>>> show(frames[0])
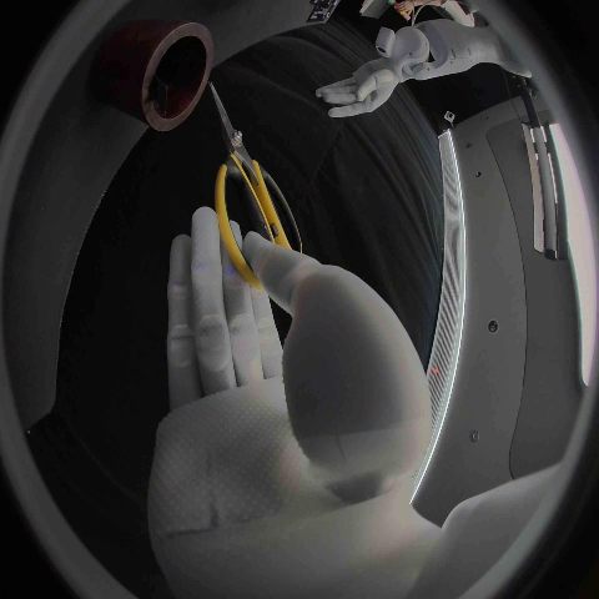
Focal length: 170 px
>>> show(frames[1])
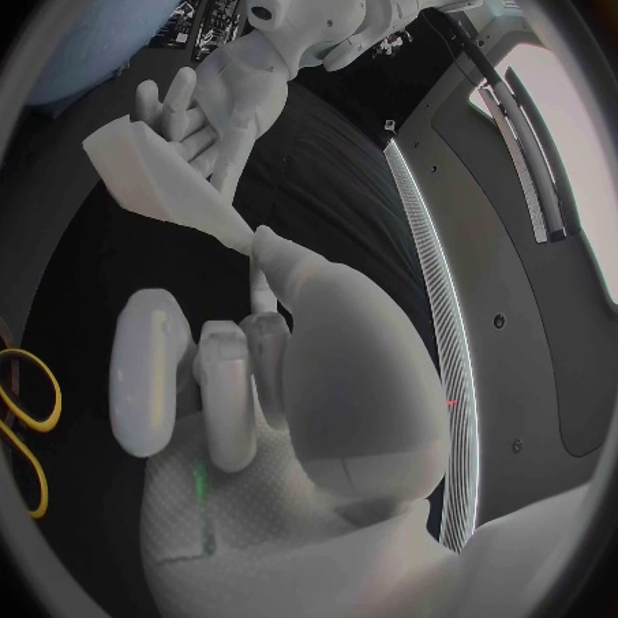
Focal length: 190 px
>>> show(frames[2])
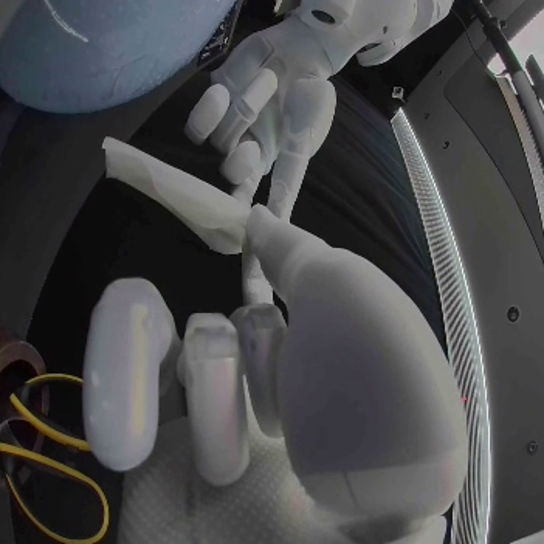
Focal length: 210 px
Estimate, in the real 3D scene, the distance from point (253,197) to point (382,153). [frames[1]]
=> Roughly 253.6 centimetres
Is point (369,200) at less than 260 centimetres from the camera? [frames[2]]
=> Yes
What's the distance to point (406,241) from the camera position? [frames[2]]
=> Roughly 127.3 centimetres
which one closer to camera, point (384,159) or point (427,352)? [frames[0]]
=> Point (384,159)
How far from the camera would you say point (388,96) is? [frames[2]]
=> Roughly 221.6 centimetres
